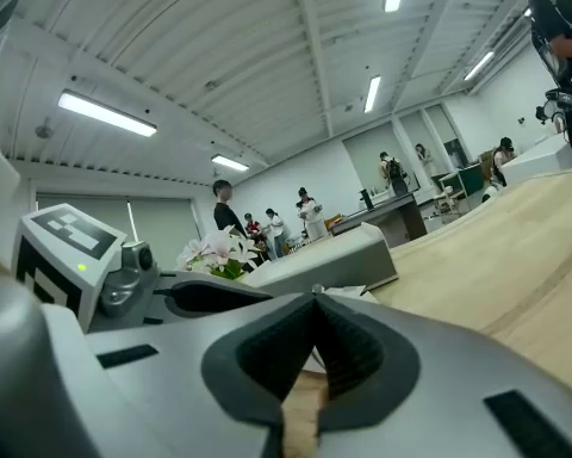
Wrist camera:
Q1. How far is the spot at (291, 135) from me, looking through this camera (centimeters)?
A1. approximately 387.0 centimeters

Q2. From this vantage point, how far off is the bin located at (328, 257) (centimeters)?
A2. approximately 26.5 centimeters

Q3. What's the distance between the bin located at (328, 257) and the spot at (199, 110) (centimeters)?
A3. approximately 285.1 centimeters

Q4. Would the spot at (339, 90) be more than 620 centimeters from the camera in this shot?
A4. no

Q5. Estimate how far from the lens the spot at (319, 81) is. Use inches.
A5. approximately 82.8 inches

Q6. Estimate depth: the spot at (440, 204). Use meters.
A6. approximately 2.336 meters

